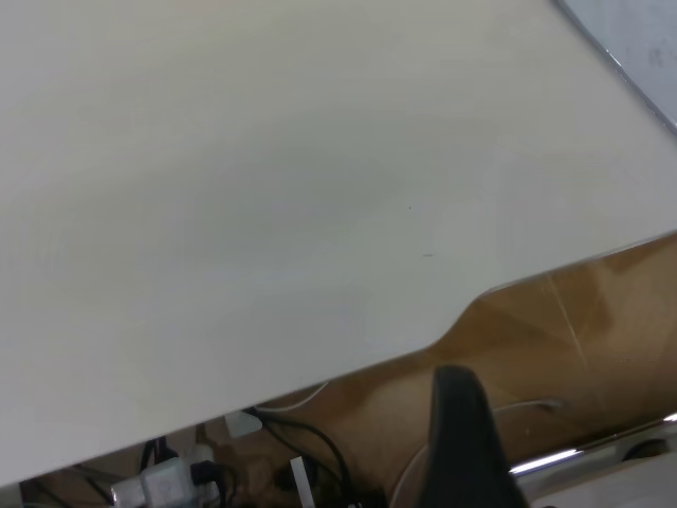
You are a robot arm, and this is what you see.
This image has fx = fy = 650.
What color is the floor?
The floor is brown.

The spot at pixel [431, 25] vs the spot at [169, 487], which is nearer the lens?
spot at pixel [431, 25]

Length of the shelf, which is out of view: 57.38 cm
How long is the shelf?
The shelf is 57.38 cm long.

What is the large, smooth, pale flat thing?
A white tabletop

What's the z-distance of the spot at pixel [618, 237] from the camera in metres?
0.454

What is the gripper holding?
The gripper doesn't appear to be holding anything.

